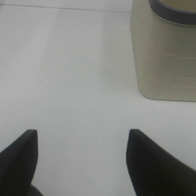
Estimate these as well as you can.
Is the gripper more to the left than the beige bin located at (172,53) is? (yes/no) -> yes
Teleop check — nudging the hand 500 mm forward, would it still be short of the beige bin located at (172,53)? (yes/no) -> no
